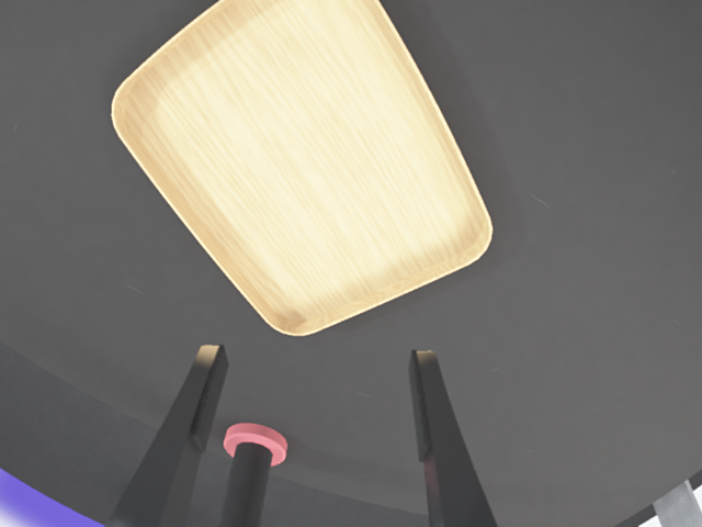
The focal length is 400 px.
Q1. Estimate how far pixel <202, 40> sits to the left or right of the gripper tips.
A1. 10.4 cm to the left

Q2. is pixel <268, 76> left of the jaws
Write 1 for yes and 0 for no.
A2. 1

Q3. How far ahead of your fingertips is the tray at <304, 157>, counting only the way the gripper faces?
A3. 21.8 cm

Q4. Find: distance between gripper tips and pixel <465, 324>.
A4. 30.6 cm

Q5. How big is the sideways gap from the hand to the tray, and which way?
A5. 2.7 cm to the left

Q6. In gripper-forward terms, how far away is pixel <268, 76> from the tips?
A6. 22.1 cm

Q7. Along the approach axis, how far is pixel <202, 40> ahead of the jaws?
A7. 22.3 cm

